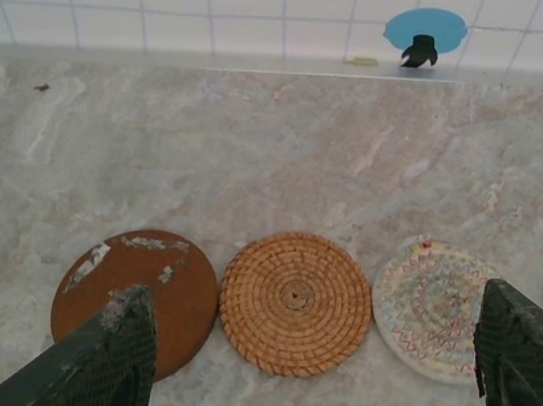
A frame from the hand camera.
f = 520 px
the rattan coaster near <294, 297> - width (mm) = 105
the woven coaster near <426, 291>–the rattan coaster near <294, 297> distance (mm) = 96
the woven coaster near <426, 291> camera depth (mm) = 375
